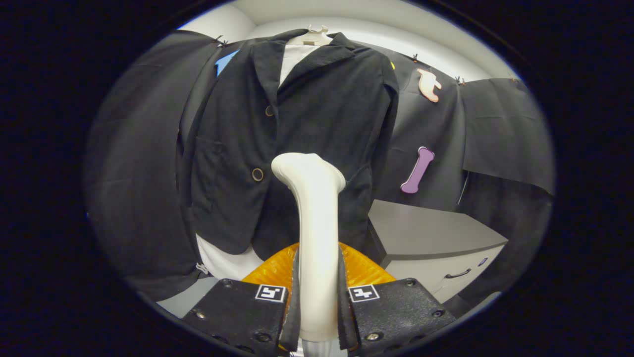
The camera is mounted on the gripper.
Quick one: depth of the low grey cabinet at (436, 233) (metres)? About 0.274 m from the camera.
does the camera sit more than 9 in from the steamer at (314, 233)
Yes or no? no
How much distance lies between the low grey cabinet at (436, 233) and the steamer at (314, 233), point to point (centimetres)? They're about 32.2 cm apart.
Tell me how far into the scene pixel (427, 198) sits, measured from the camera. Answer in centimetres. 81.3 cm or so.
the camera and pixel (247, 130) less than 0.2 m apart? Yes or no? no
